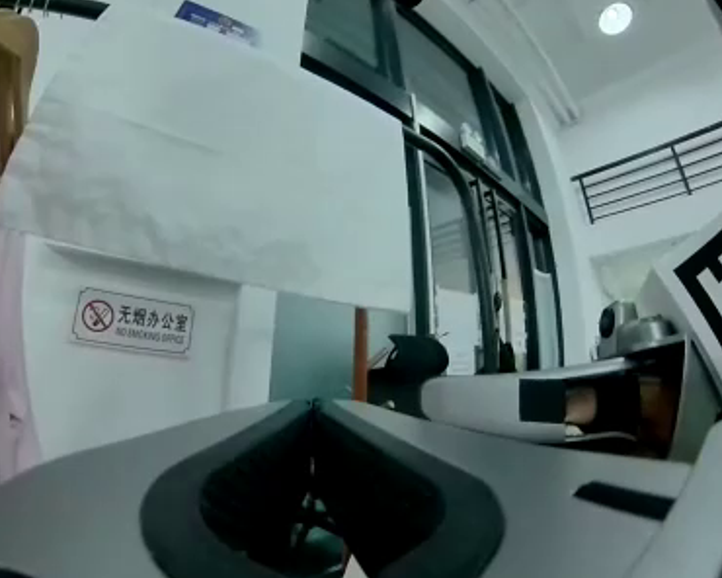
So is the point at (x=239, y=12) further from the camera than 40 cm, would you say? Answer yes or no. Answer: Yes
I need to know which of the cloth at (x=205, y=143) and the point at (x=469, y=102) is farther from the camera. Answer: The farther one is the point at (x=469, y=102).
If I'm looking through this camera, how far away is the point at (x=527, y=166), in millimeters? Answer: Roughly 3618 mm from the viewpoint.
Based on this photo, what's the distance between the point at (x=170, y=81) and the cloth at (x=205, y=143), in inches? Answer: Close to 3.1 in.
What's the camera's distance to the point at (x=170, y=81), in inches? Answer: Roughly 7.8 in from the viewpoint.
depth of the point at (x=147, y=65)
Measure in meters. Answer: Roughly 0.184 m.
